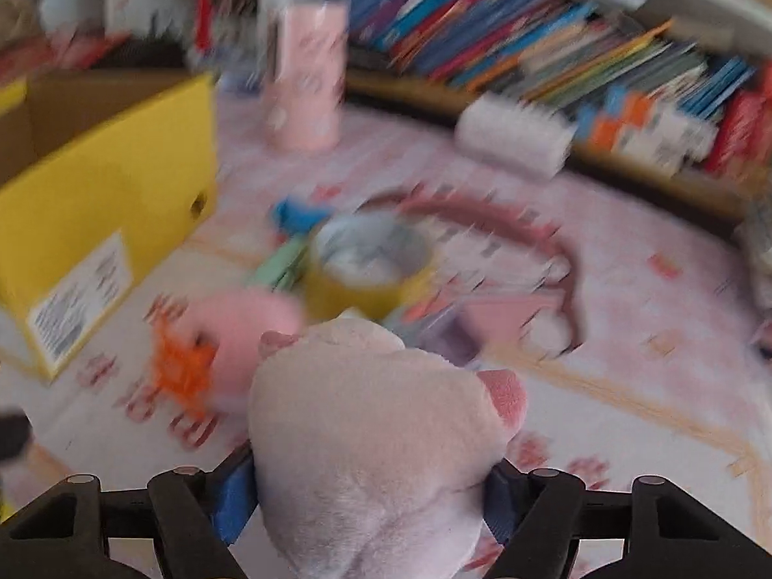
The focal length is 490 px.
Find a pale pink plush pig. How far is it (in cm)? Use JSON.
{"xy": [375, 443], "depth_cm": 10.9}
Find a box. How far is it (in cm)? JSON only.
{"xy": [15, 220], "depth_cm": 18.8}
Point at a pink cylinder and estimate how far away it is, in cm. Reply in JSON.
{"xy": [303, 94], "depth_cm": 43.5}
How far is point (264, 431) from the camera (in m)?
0.12
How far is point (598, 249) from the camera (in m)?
0.41
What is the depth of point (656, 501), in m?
0.07
